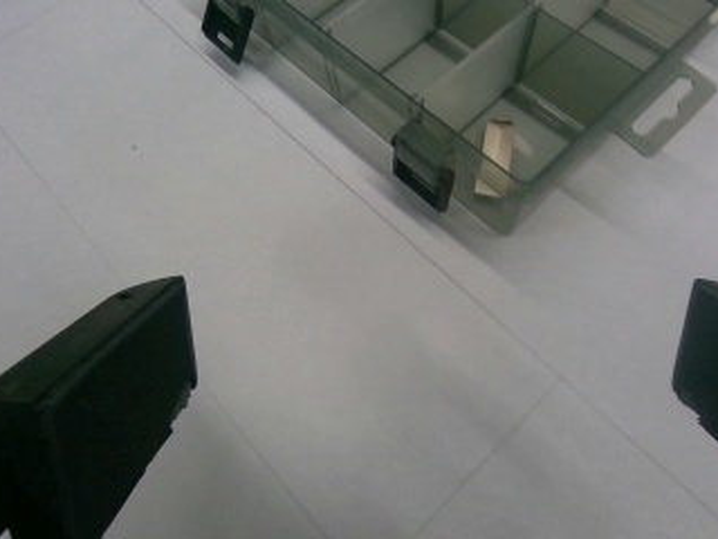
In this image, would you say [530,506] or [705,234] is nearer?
[530,506]

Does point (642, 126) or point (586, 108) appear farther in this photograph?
point (586, 108)

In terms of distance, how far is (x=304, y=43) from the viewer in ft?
0.635

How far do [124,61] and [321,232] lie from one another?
0.140m

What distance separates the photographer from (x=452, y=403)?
16.8 cm

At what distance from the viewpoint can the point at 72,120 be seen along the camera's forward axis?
23.3 centimetres

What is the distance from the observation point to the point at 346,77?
0.604 feet

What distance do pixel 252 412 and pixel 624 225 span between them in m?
0.157

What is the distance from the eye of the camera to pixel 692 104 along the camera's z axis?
16.2 centimetres

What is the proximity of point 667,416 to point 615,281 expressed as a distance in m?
0.049

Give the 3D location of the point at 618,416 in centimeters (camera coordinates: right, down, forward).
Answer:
(8.8, 5.0, 16.0)

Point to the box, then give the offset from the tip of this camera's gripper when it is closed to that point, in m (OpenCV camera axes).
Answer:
[539, 68], offset (0.059, -0.089, 0.085)

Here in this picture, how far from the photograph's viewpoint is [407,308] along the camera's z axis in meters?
0.182

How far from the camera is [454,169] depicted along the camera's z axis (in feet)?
0.555

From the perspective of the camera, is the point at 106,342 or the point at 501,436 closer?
the point at 106,342

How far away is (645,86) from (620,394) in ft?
0.345

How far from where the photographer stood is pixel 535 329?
6.83 inches

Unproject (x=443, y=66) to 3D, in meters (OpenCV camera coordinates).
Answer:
(0.039, -0.093, 0.221)
